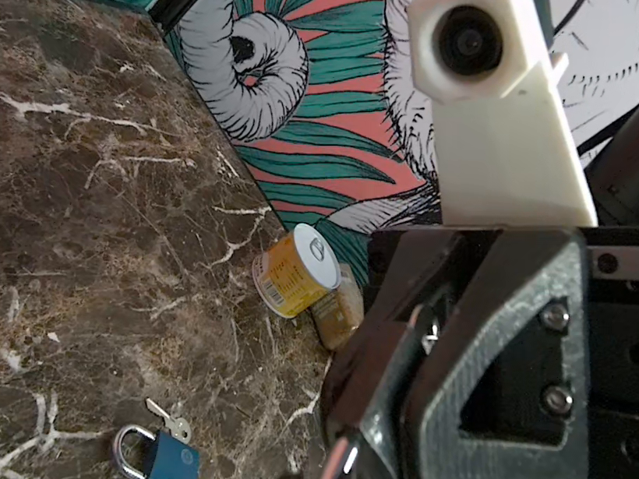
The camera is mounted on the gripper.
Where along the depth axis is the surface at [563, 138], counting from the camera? ~0.160 meters
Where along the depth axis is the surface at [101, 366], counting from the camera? ~0.367 meters
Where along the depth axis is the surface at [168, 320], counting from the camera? ~0.437 meters
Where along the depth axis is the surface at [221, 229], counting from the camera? ~0.565 meters
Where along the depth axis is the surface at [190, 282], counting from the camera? ~0.482 meters
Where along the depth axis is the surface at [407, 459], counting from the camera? ~0.106 meters
